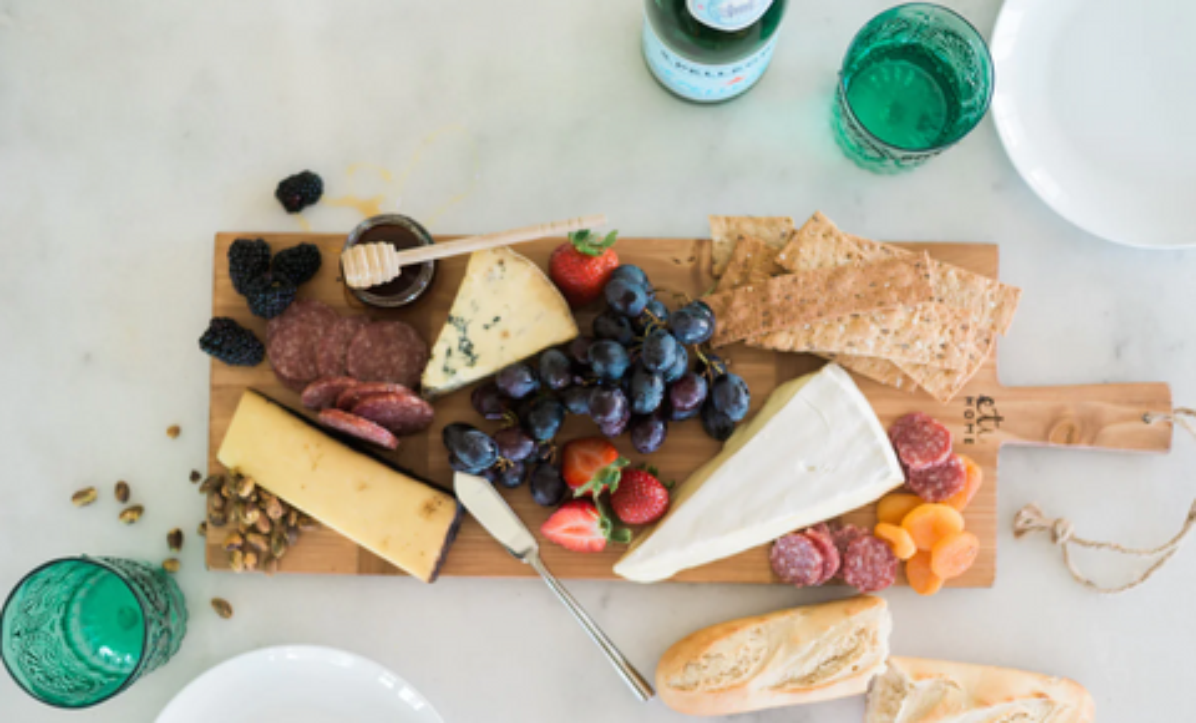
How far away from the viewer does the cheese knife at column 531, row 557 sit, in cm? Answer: About 55.3 centimeters
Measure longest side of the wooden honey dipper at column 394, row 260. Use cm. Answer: About 13.5 centimeters
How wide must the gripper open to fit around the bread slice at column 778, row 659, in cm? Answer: About 5.0 centimeters
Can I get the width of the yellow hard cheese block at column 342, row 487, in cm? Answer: About 4.2 centimeters
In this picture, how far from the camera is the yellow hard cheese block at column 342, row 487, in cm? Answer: About 54.6 centimeters
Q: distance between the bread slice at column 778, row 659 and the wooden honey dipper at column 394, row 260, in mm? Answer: About 294 millimeters
